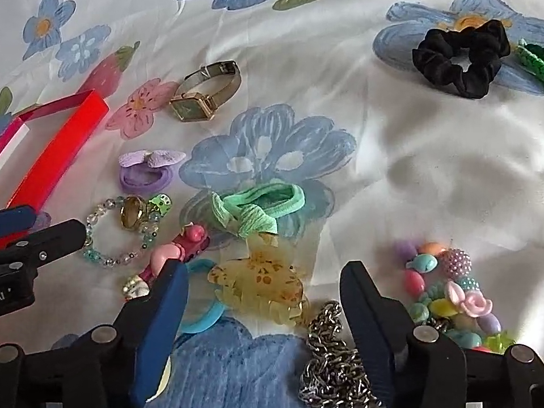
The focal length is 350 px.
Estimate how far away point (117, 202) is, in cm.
23.7
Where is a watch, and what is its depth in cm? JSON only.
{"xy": [189, 105], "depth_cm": 26.9}
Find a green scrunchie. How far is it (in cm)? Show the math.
Location: (236, 213)
Edge pixels: (215, 217), (304, 203)
Size in pixels = sqrt((304 - 215)^2 + (217 - 203)^2) = 90 px
True size: about 4.7 cm
Depth = focal length * true size / size in pixels = 350 * 4.7 / 90 = 18.3 cm
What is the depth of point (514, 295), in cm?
11.2
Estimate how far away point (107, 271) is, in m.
0.194
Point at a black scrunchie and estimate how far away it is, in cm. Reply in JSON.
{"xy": [488, 44], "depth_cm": 18.1}
